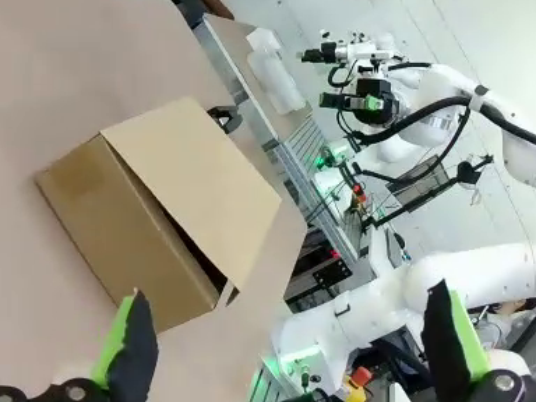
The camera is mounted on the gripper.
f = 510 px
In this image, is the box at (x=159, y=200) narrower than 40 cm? Yes.
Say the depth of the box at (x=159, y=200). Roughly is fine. About 42 cm.
